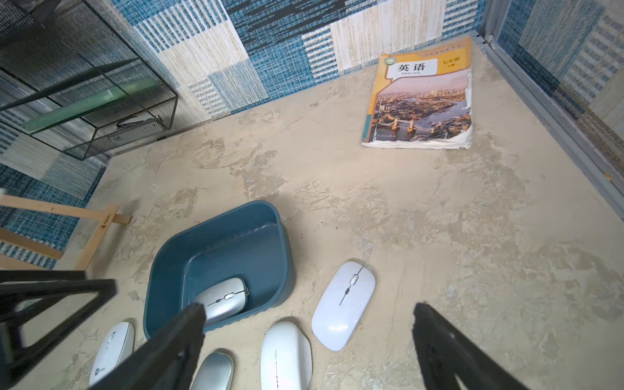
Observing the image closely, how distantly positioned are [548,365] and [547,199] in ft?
0.64

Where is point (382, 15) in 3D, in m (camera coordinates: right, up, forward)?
(0.170, 0.380, 0.503)

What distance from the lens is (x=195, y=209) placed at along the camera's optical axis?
1.698 ft

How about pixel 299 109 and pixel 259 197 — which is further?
pixel 299 109

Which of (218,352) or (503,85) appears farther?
(503,85)

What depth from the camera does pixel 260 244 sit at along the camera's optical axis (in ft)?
1.35

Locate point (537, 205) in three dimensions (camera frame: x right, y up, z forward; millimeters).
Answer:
(320, -16, 305)

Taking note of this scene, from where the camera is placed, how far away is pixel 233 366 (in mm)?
324

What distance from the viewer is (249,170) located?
52.1cm

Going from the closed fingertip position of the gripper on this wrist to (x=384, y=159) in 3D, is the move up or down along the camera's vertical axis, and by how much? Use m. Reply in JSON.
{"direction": "up", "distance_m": 0.110}

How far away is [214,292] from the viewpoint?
366 millimetres

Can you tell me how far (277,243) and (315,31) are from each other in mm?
469

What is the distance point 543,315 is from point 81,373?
28.70 inches

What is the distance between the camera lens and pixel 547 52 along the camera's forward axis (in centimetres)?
40.6

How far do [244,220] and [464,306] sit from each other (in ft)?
1.16

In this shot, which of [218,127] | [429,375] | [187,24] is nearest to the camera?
[429,375]

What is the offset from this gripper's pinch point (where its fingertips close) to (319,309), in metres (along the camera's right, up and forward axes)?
(0.016, -0.105, 0.220)

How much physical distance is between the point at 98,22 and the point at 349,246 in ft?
2.29

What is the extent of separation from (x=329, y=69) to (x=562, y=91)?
469 mm

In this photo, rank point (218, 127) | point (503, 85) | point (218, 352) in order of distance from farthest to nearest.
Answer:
point (218, 127), point (503, 85), point (218, 352)

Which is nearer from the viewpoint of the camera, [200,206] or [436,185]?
[436,185]

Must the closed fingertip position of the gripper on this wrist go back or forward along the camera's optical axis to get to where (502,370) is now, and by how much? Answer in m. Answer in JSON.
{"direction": "back", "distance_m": 0.034}

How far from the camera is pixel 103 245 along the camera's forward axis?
1.829ft

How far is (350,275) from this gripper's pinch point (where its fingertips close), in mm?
243

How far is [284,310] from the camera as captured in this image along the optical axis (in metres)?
0.35

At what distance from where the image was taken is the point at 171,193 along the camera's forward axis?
0.58 metres

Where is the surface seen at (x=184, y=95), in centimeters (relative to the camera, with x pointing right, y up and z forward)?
(-35.9, 26.3, 63.5)
